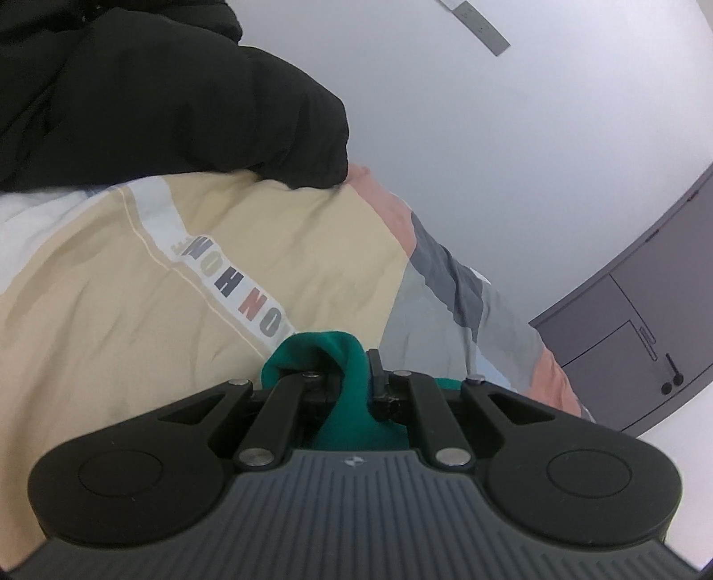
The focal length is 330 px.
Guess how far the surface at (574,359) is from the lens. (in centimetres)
About 142.8 cm from the camera.
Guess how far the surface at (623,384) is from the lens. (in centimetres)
About 112.4 cm from the camera.
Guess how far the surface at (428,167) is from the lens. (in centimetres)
About 135.8 cm from the camera.
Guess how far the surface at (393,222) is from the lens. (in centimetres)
About 47.7 cm from the camera.
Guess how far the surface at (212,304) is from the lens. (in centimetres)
About 19.1 cm from the camera.
